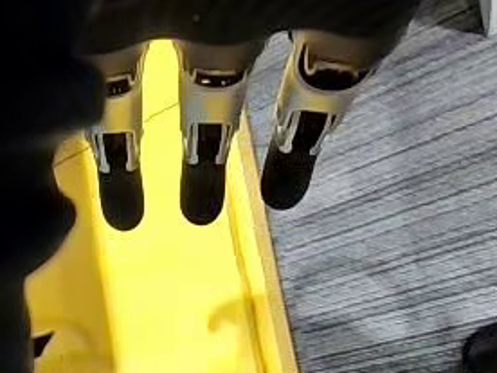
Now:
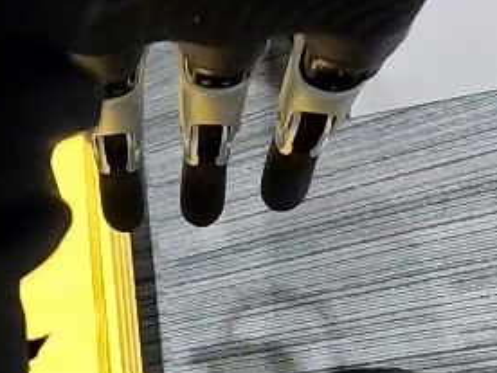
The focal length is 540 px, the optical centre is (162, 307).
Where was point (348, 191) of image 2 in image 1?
[495, 118]
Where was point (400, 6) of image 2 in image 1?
on the gripper
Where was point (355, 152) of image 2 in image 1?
out of view
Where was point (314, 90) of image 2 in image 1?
on the gripper
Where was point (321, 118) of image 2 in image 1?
on the gripper
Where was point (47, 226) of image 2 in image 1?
on the gripper
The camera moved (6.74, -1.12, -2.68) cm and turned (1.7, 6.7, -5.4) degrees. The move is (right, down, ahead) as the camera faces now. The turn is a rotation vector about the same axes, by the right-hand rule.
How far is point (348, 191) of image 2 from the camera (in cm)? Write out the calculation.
Same point in image 1: (495, 118)
Lens distortion: small
Without the rotation = (495, 118) rotated by (-1.7, -6.7, 5.4) degrees = (425, 174)
Parallax in x = 425 - 348 = 77 px
Pixels from centre = 425 - 162 = 263 px
Depth = (focal length · move right - pixels from centre · move ahead) / parallax = (540 · 6.74 - 263 · (-2.68)) / 77 = (3639.6 - (-704.84)) / 77 = 4344.44 / 77 = 56.4 cm
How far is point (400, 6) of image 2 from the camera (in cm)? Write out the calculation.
Same point in image 1: it moves with the camera, so can't triangulate
Depth ≈ 7.3 cm
